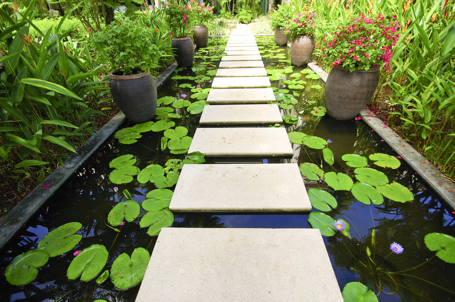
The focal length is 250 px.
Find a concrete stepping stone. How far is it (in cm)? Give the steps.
Location: (240, 188)
Endpoints: (174, 189), (305, 189)
Size in the image = 305 - 174 = 131 px
Actual size ≈ 91.8 cm
Distance = focal length × actual size / size in the image = 250 × 91.8 / 131 = 175.2 cm
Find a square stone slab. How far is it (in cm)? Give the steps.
Location: (241, 141)
Endpoints: (191, 141), (290, 142)
Size in the image = √((290 - 191)² + (142 - 141)²) = 99 px
Actual size ≈ 87.2 cm
Distance = focal length × actual size / size in the image = 250 × 87.2 / 99 = 220.2 cm
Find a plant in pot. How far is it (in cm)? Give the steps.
Location: (129, 66)
Endpoints: (118, 19), (143, 122)
Size in the image = √((143 - 118)² + (122 - 19)²) = 106 px
Actual size ≈ 100.4 cm
Distance = focal length × actual size / size in the image = 250 × 100.4 / 106 = 236.8 cm
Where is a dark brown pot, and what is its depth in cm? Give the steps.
Location: (349, 91)
Endpoints: (327, 112), (378, 67)
Size in the image = √((378 - 327)² + (112 - 67)²) = 68 px
Actual size ≈ 65.3 cm
Distance = focal length × actual size / size in the image = 250 × 65.3 / 68 = 240.1 cm
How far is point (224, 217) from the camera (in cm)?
163.3
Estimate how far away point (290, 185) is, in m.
1.739
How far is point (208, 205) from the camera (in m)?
1.642
